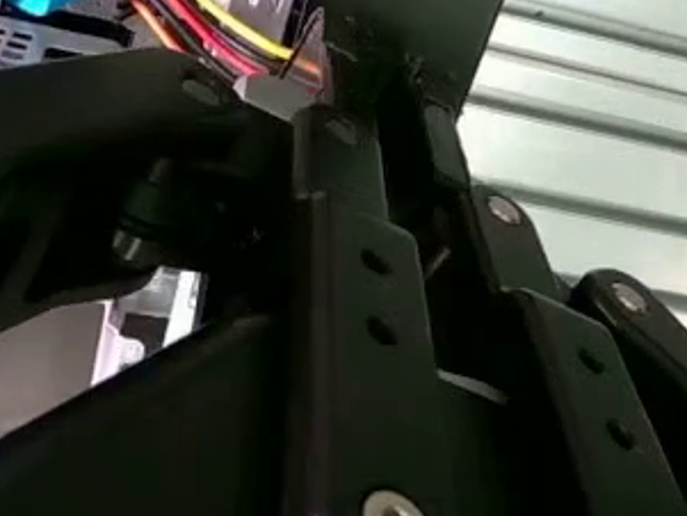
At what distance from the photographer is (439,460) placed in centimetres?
7.5

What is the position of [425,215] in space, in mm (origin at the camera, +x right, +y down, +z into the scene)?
(12, -6, 129)

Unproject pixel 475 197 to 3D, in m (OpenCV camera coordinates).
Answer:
(0.018, -0.009, 0.127)

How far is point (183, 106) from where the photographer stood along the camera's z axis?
0.108 metres

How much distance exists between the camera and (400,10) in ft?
0.544

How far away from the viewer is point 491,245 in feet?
0.385

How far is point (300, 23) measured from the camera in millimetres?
167

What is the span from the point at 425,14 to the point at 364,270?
0.089 meters

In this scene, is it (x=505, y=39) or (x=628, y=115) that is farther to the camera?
(x=628, y=115)

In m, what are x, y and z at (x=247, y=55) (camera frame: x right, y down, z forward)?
(-0.018, -0.038, 0.166)

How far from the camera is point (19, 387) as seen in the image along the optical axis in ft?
0.848

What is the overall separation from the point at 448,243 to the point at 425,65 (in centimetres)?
6.1

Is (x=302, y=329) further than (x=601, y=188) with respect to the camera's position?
No

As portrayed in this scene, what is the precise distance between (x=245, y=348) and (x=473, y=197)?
0.052 meters

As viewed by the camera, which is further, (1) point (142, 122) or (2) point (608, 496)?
(1) point (142, 122)

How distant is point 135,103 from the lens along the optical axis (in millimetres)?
104

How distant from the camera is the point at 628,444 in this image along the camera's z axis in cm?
9.0

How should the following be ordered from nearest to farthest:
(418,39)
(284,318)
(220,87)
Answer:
1. (284,318)
2. (220,87)
3. (418,39)

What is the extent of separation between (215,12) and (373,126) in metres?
0.050

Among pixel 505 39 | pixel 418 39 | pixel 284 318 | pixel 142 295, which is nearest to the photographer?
pixel 284 318

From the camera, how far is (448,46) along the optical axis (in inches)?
6.73
